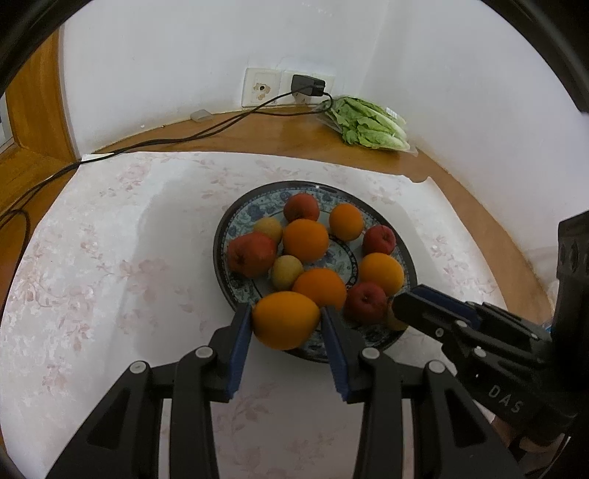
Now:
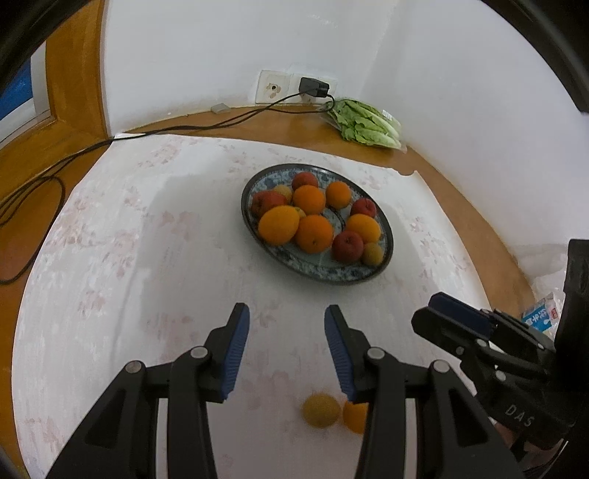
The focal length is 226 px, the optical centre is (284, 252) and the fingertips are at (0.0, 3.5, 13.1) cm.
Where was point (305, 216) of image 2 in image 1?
[302, 271]
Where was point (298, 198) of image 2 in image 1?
[292, 238]
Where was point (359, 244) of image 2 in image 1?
[380, 302]
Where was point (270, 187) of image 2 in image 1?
[255, 218]
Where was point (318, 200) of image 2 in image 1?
[320, 240]
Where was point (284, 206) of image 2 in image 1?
[274, 259]
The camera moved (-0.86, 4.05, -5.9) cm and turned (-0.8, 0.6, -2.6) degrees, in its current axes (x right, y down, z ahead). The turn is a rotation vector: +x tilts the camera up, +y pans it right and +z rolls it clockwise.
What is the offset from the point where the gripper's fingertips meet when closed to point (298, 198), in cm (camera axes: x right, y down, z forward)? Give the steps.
Match in image 1: (292, 238)
Lens distortion: small
Corrected for the turn = (292, 238) rotated by (0.8, -0.6, 2.6) degrees = (290, 235)
Shift in y = 235 − 198 = 37 px
Pixels from centre = 235 − 252 = -17 px
Depth = (focal length × move down − pixels from centre × move ahead) ÷ shift = (226 × 4.05 − (-17) × (-5.9)) ÷ 37 = (915.3 − 100.3) ÷ 37 = 815 ÷ 37 = 22.0 cm
Right of the camera = (x − centre x) × depth ÷ focal length = (298 − 284) × 22.0 ÷ 226 = 1.4 cm
Down from the camera = (y − centre y) × depth ÷ focal length = (198 − 252) × 22.0 ÷ 226 = -5.3 cm
From the fingertips = (right, down, depth) − fingertips = (1.4, -5.3, 22.0) − (0.0, 3.5, 13.1) = (1.4, -8.8, 8.9) cm
Between the fingers? no
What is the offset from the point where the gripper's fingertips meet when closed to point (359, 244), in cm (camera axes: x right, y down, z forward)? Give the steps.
Match in image 1: (380, 302)
Lens distortion: small
Corrected for the turn = (380, 302) rotated by (0.8, -0.6, 2.6) degrees = (375, 303)
Shift in y = 303 − 244 = 59 px
Pixels from centre = 303 − 252 = 51 px
Depth = (focal length × move down − pixels from centre × move ahead) ÷ shift = (226 × 4.05 − 51 × (-5.9)) ÷ 59 = (915.3 − (-300.9)) ÷ 59 = 1216.2 ÷ 59 = 20.6 cm
Right of the camera ≈ 7.1 cm
Down from the camera ≈ -0.7 cm
From the fingertips = (right, down, depth) − fingertips = (7.1, -0.7, 20.6) − (0.0, 3.5, 13.1) = (7.1, -4.2, 7.5) cm
Between the fingers? no
